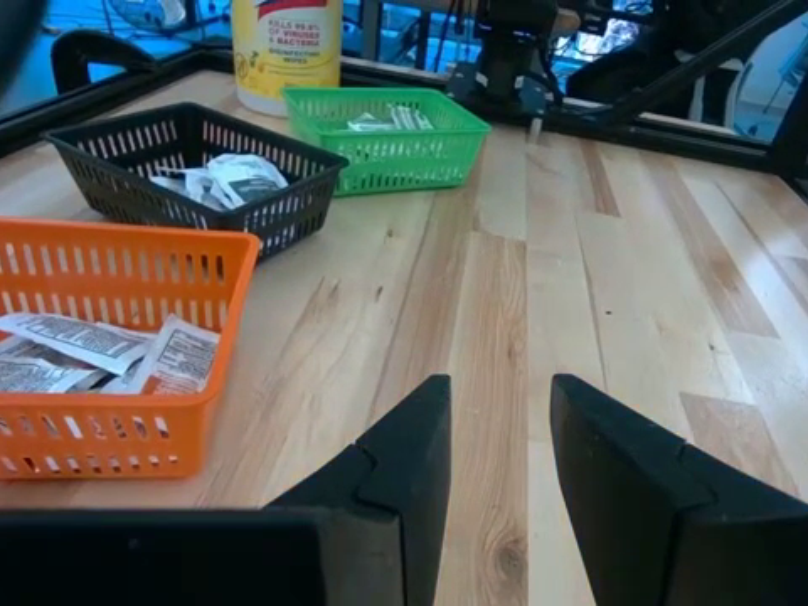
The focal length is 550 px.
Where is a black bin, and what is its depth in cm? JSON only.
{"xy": [160, 137], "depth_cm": 40.2}
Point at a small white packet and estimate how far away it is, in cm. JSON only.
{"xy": [15, 376], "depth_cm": 22.5}
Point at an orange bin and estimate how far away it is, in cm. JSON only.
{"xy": [116, 275], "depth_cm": 26.4}
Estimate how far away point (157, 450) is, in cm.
20.3
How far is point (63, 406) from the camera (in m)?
0.181
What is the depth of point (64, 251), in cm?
25.6
